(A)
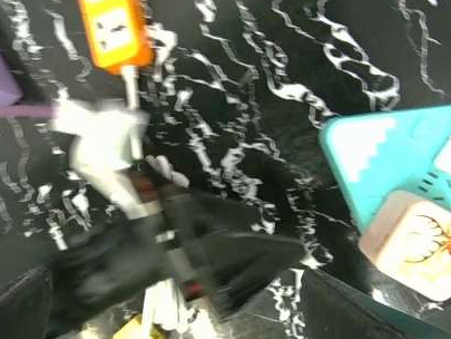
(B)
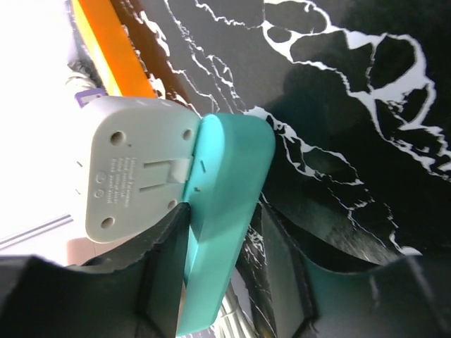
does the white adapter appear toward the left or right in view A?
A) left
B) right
B
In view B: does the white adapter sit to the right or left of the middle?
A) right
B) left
B
